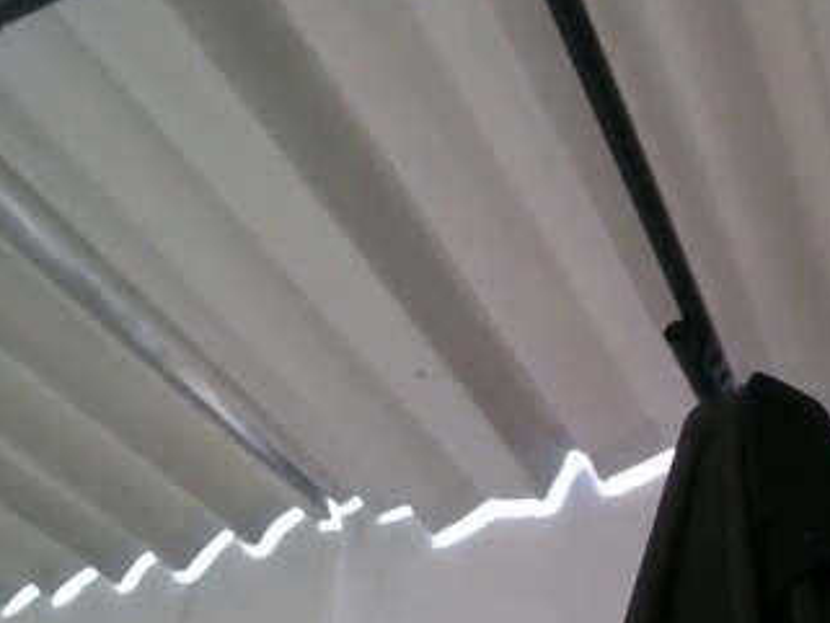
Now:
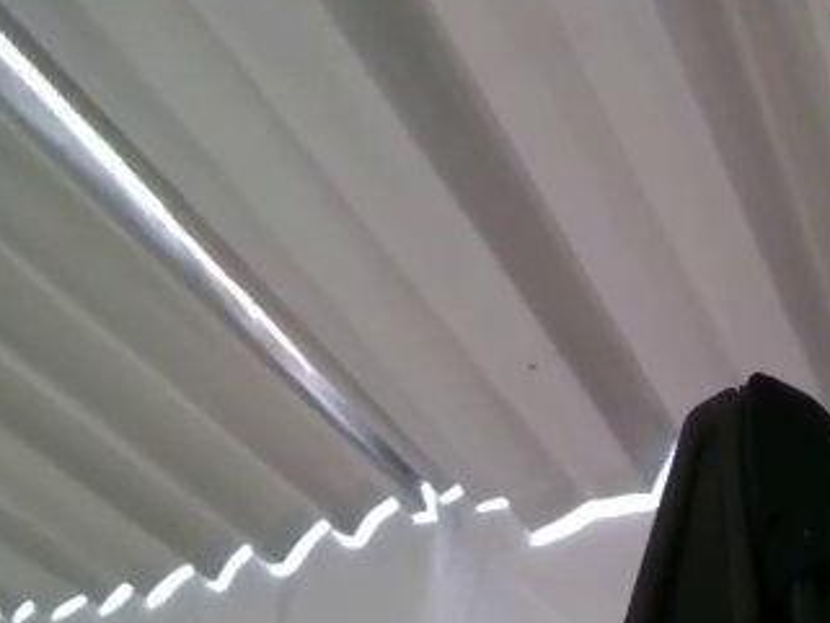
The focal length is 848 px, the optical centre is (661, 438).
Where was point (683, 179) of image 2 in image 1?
[550, 206]
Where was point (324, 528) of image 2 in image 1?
[228, 538]
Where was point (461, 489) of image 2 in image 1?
[360, 500]
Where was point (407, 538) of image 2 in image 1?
[311, 547]
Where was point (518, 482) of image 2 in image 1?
[417, 489]
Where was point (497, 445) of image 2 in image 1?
[397, 455]
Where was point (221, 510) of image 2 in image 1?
[122, 520]
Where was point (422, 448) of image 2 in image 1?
[319, 461]
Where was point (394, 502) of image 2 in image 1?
[298, 512]
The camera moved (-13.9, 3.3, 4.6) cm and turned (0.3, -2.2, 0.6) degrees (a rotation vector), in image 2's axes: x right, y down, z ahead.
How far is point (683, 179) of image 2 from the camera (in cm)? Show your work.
Same point in image 1: (550, 206)
Lens distortion: small
With the camera's turn undone = (550, 206) rotated by (-0.3, 2.2, -0.6) degrees = (581, 213)
Shift in x = 581 - 683 = -102 px
Pixels from centre = 581 - 661 = -80 px
Depth = (focal length × move right - pixels from centre × move ahead) / shift = (848 × (-13.9) - (-80) × 4.6) / (-102) = (-11787.2 - (-368)) / (-102) = -11419.2 / (-102) = 112.0 cm
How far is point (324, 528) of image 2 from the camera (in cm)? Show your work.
Same point in image 1: (228, 538)
Lens distortion: small
With the camera's turn undone = (228, 538) rotated by (-0.3, 2.2, -0.6) degrees = (269, 545)
Shift in x = 269 - 324 = -55 px
Pixels from centre = 269 - 661 = -392 px
Depth = (focal length × move right - pixels from centre × move ahead) / shift = (848 × (-13.9) - (-392) × 4.6) / (-55) = (-11787.2 - (-1803.2)) / (-55) = -9984 / (-55) = 181.5 cm
